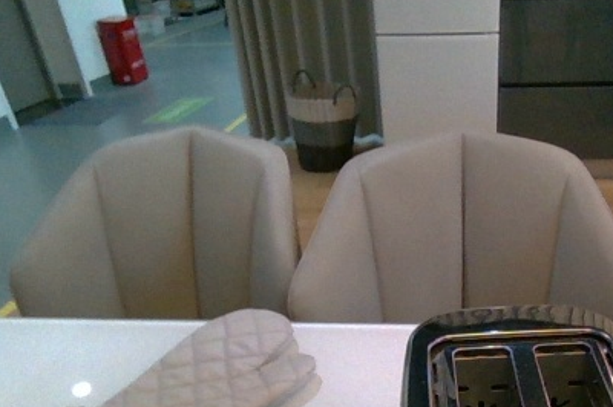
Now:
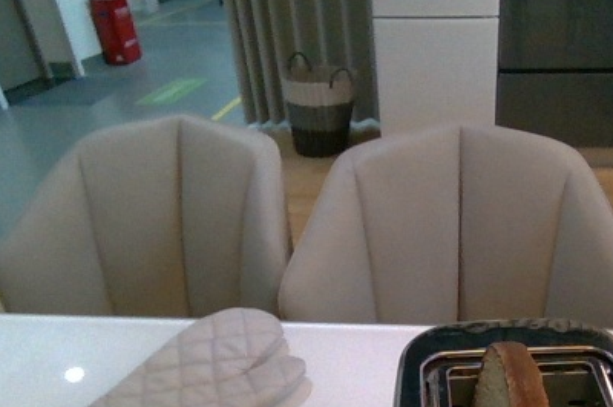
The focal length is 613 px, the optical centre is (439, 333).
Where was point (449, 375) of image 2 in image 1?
[455, 356]
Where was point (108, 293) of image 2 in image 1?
[121, 298]
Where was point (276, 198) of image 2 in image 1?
[285, 204]
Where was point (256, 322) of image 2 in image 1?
[267, 321]
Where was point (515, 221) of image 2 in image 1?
[517, 224]
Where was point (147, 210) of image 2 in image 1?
[160, 218]
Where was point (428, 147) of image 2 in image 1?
[431, 154]
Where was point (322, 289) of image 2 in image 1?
[330, 292]
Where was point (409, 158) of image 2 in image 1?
[414, 164]
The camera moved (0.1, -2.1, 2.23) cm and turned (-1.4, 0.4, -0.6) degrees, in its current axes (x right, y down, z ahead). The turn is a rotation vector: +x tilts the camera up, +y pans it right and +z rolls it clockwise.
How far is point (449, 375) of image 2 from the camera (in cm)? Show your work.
Match in image 1: (455, 356)
Lens distortion: small
Corrected for the turn = (455, 356) rotated by (1.4, -0.4, 0.6) degrees = (451, 341)
Disparity in y = 341 - 375 = -34 px
Pixels from centre = 341 - 333 = 8 px
Depth = (focal length * move down - pixels from centre * move ahead) / disparity = (613 * (-2.1) - 8 * 2.23) / (-34) = (-1287.3 - 17.84) / (-34) = -1305.14 / (-34) = 38.4 cm
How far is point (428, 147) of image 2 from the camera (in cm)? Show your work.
Match in image 1: (431, 154)
Lens distortion: small
Corrected for the turn = (431, 154) rotated by (1.4, -0.4, 0.6) degrees = (429, 138)
Disparity in y = 138 - 147 = -9 px, too small to triangulate
Depth ≈ 83.8 cm
